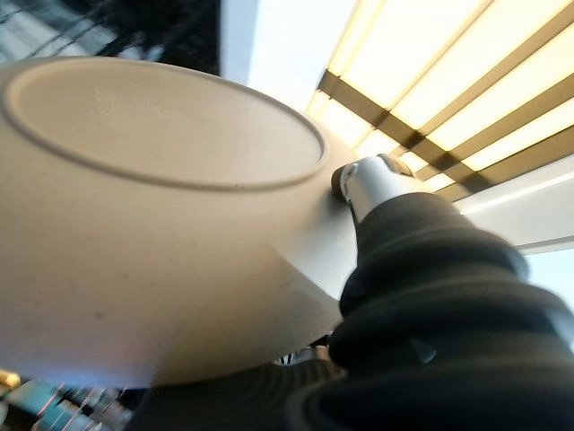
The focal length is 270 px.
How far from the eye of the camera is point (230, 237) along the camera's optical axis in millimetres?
77

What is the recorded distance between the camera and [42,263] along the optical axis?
0.214 feet

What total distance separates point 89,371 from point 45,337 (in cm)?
1.4

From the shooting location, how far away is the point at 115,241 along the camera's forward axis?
0.067m

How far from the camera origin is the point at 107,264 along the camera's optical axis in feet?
0.217

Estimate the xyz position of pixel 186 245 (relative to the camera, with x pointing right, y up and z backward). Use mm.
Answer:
(-25, -7, -72)

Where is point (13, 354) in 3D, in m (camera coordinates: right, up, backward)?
(-0.068, -0.034, -0.068)

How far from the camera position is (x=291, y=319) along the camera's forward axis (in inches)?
3.22

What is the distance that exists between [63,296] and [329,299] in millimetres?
72

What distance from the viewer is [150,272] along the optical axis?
2.69 inches

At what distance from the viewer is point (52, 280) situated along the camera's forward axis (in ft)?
0.214

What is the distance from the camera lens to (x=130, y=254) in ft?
0.221

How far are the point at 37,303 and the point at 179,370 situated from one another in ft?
0.124

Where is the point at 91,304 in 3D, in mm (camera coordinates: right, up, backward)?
(-46, -21, -66)

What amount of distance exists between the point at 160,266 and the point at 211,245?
1.3cm

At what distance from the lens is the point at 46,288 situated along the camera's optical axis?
6.5 centimetres

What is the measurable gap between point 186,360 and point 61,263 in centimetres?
3.8
